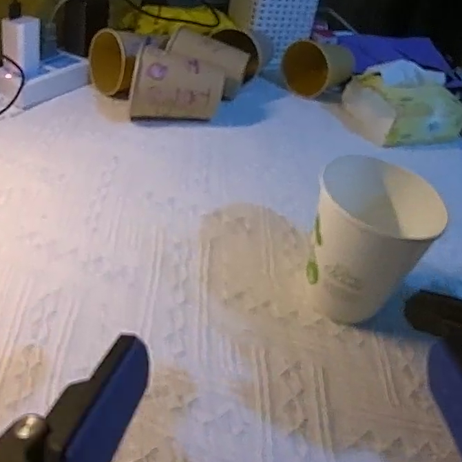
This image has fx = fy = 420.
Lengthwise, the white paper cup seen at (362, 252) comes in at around 9.4 centimetres.
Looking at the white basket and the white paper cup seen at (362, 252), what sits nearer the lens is the white paper cup.
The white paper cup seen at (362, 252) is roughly 6.0 centimetres across.
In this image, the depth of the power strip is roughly 37.9 centimetres.
